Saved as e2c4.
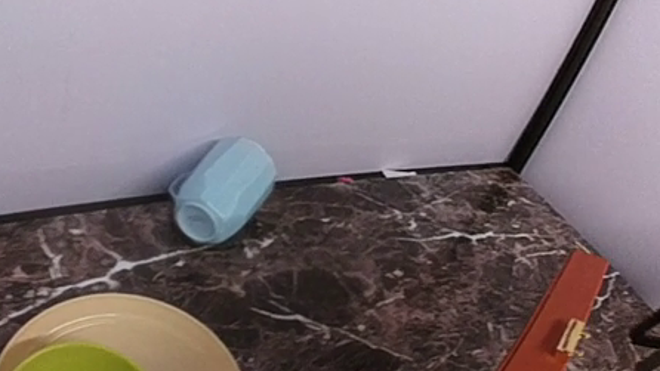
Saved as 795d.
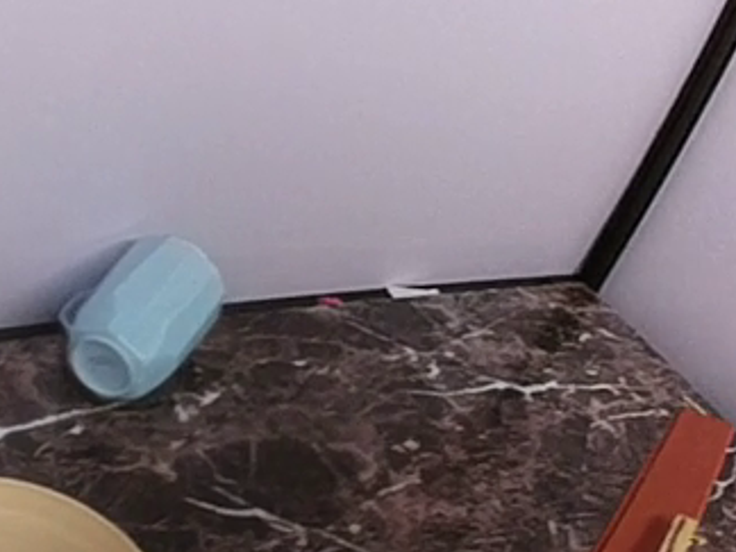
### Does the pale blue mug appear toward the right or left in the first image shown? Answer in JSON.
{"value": "left"}

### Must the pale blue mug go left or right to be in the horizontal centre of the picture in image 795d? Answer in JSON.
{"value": "right"}

